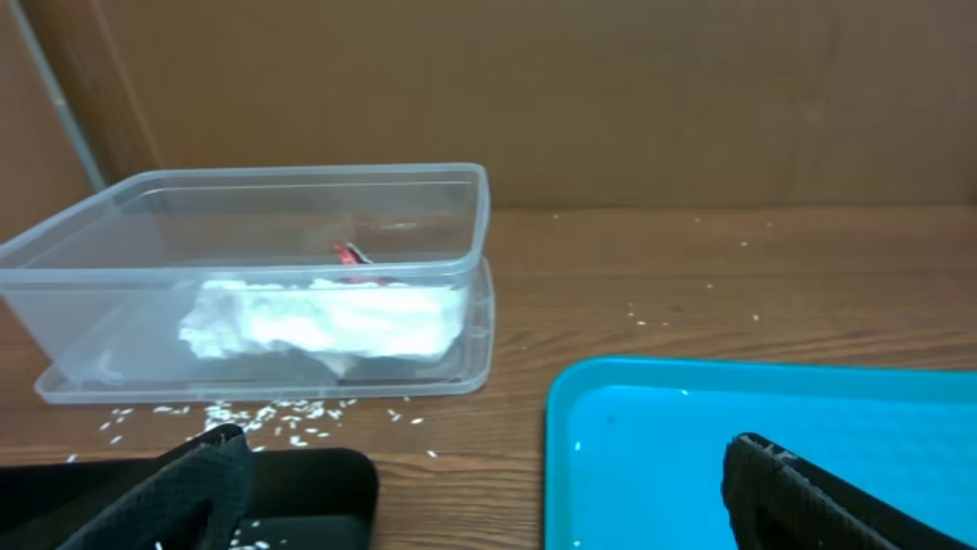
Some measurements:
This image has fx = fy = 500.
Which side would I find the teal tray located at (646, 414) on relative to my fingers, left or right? right
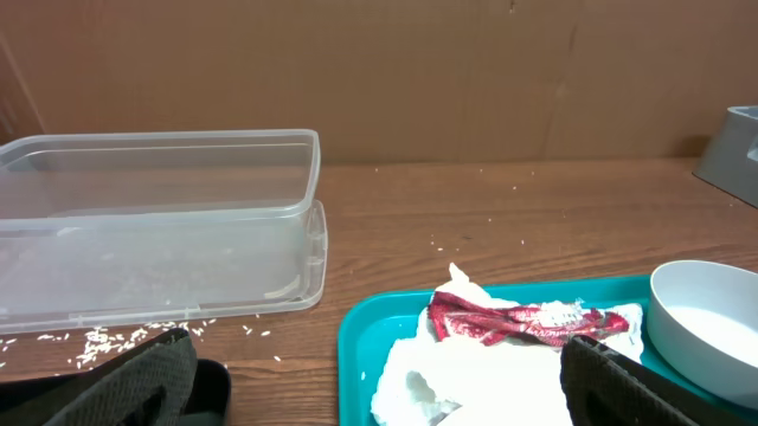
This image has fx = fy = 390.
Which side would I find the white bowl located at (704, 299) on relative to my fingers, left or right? right
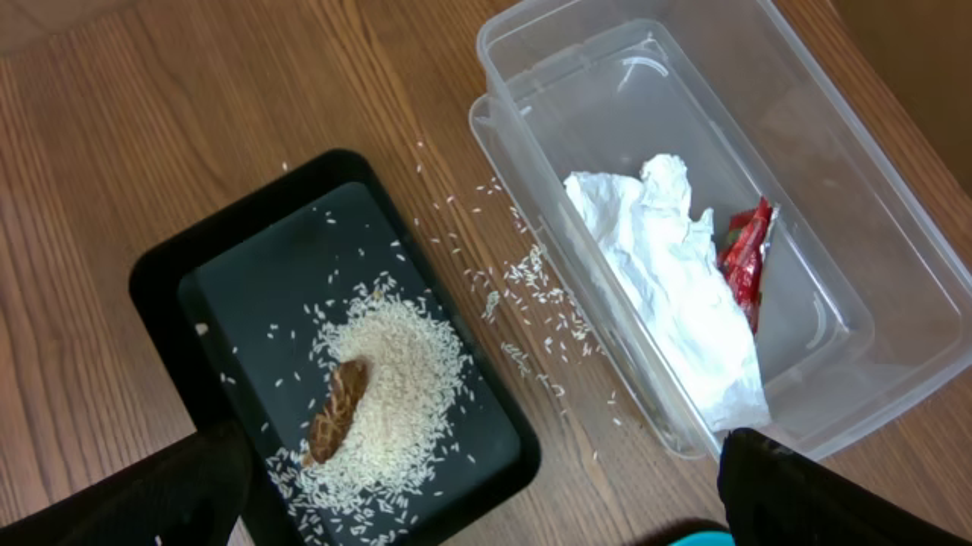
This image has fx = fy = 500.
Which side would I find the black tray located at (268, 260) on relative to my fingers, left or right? left
